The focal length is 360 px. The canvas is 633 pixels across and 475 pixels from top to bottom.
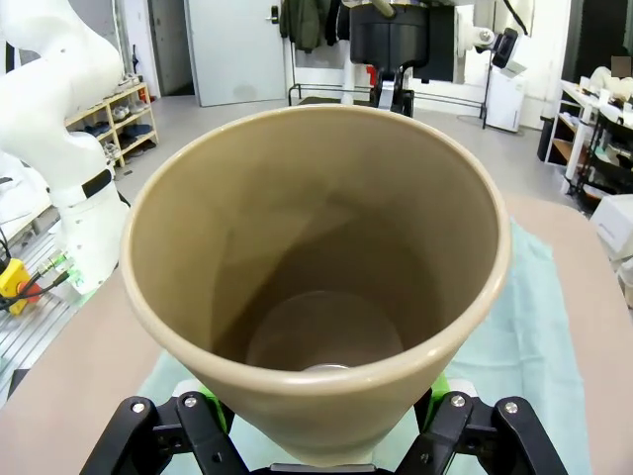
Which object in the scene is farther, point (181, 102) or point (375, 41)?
point (181, 102)

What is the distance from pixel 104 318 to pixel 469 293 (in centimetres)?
35.9

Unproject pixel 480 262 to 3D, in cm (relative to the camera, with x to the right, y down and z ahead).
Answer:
(3.9, 0.4, 8.1)

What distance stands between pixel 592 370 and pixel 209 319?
332 millimetres

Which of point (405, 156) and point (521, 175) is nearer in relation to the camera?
point (405, 156)

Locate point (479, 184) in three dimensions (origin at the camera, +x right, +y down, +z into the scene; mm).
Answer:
(39, -15, 82)

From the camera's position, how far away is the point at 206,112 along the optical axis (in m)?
3.643

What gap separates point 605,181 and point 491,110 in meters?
1.491

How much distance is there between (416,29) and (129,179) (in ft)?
8.980

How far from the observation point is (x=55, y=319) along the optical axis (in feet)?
1.615

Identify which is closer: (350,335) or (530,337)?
(350,335)

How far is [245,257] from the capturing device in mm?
127

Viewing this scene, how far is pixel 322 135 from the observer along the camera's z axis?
11.1cm

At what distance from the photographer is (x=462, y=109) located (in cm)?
337.2

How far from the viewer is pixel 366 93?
358.2 centimetres

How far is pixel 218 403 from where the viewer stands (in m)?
0.101

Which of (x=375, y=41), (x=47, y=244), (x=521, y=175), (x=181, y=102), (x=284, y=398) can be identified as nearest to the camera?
(x=284, y=398)

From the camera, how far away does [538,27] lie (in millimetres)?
2477

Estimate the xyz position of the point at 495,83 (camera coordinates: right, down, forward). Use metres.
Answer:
(1.670, -1.558, 2.921)

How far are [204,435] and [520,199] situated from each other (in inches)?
21.01

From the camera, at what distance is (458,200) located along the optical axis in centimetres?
9.3

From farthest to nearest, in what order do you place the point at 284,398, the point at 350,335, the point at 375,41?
the point at 375,41 > the point at 350,335 > the point at 284,398

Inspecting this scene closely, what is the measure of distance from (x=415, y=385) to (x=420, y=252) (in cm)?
6.2
